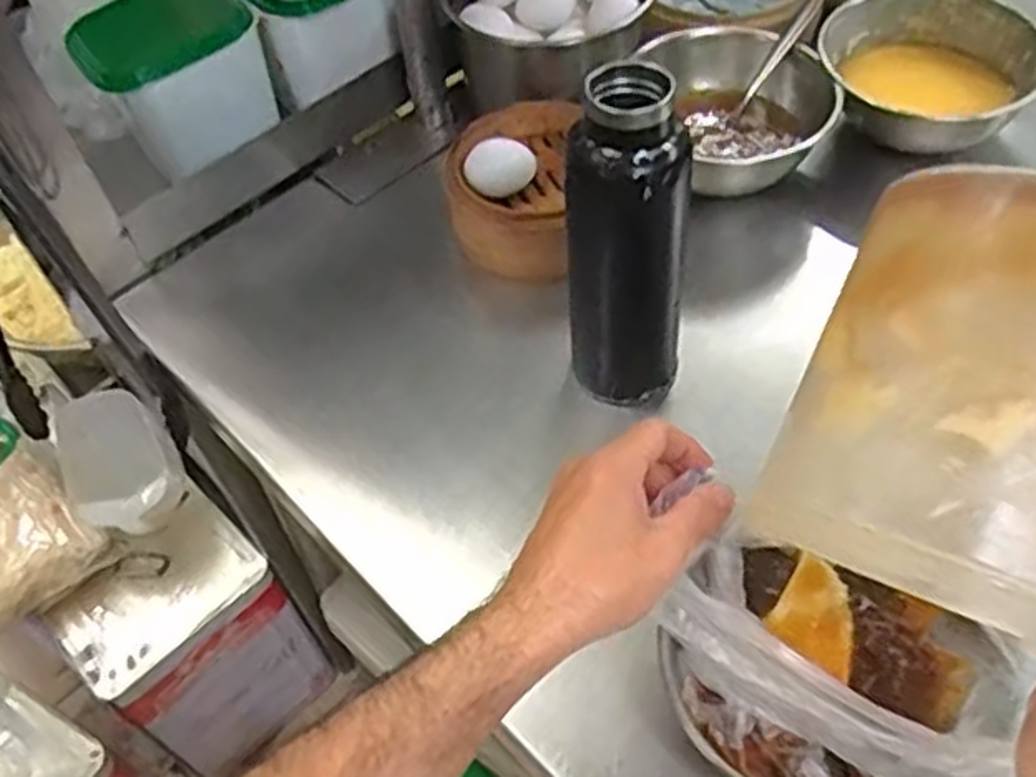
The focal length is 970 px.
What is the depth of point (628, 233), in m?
0.557
